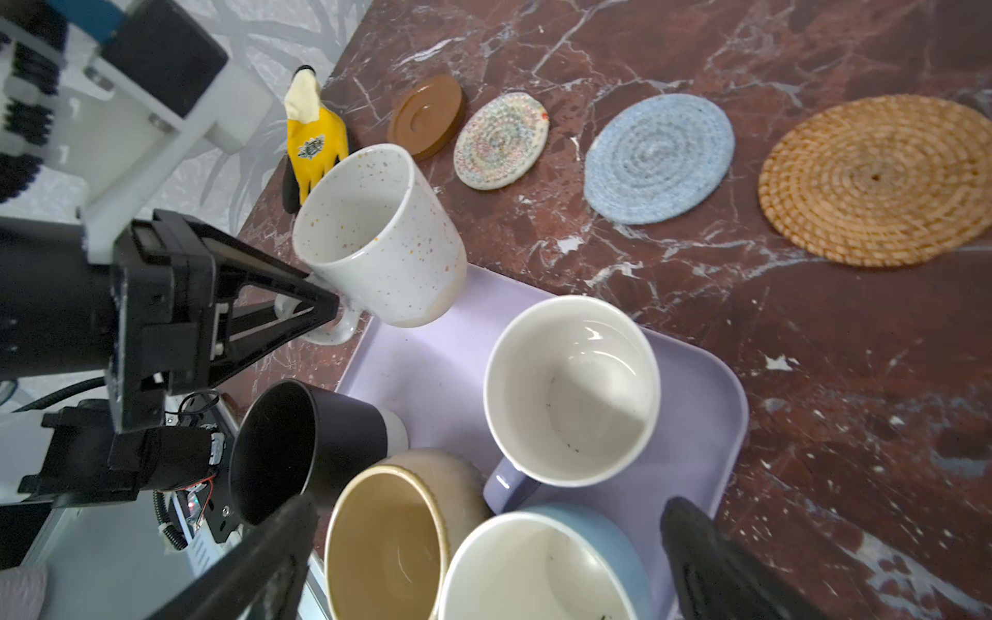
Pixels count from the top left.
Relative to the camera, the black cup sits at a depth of 11.0 inches.
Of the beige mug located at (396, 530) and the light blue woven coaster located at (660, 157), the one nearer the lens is the beige mug.
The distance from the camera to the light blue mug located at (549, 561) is 8.7 inches.
